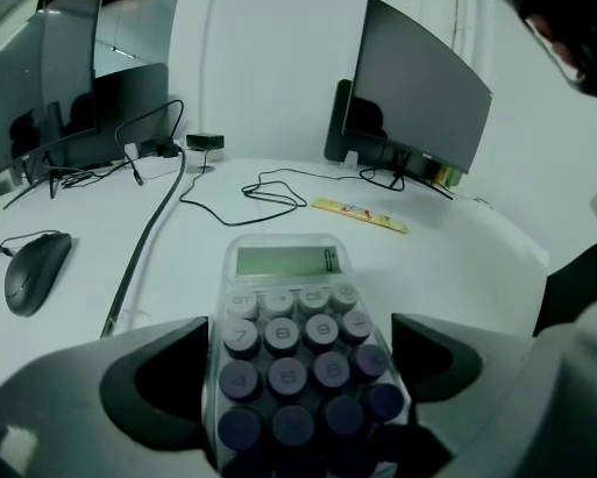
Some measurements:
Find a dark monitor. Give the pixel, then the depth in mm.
(413, 91), 328 mm

